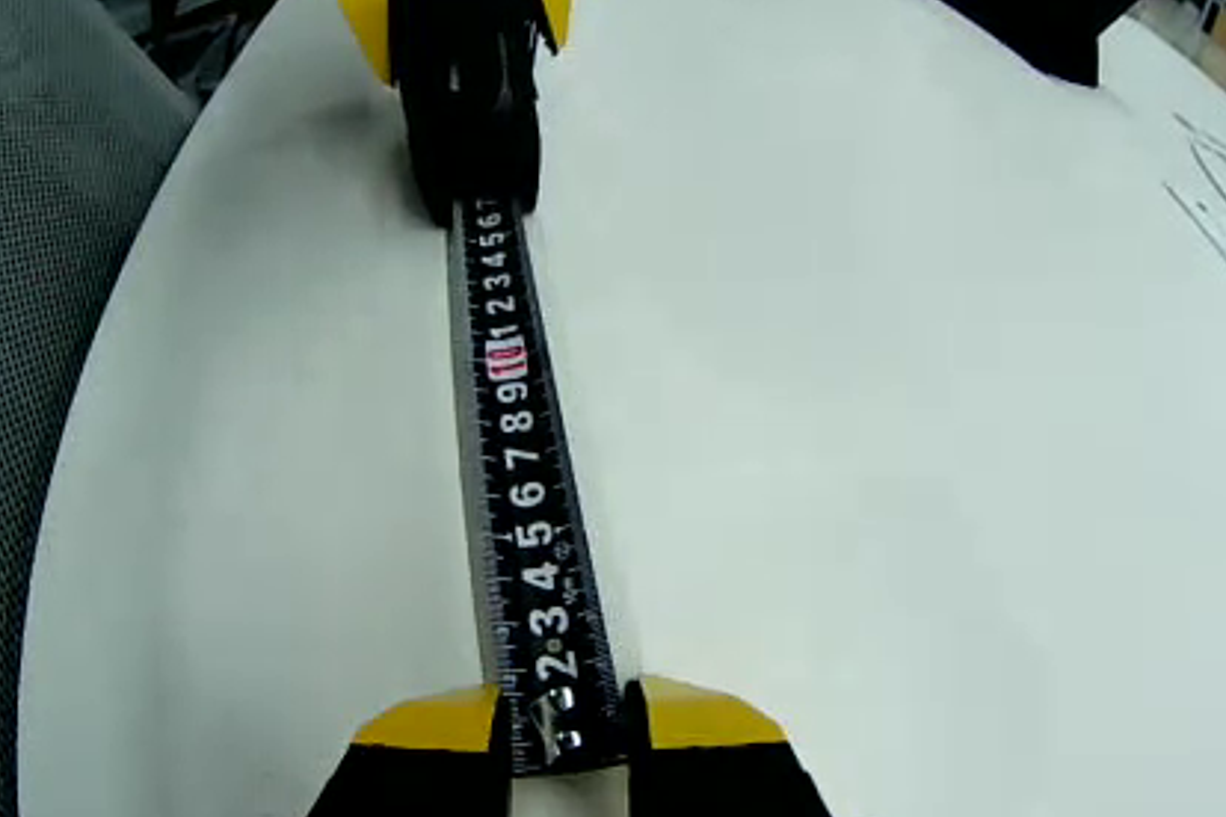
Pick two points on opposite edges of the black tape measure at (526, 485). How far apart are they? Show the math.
Physical span ≈ 2.5 cm
Endpoints: (467, 498), (572, 476)
Span in the image = sqrt((572 - 467)^2 + (498 - 476)^2) = 107 px
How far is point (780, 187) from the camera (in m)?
0.22
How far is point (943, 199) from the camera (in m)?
0.21
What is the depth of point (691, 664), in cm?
12.6
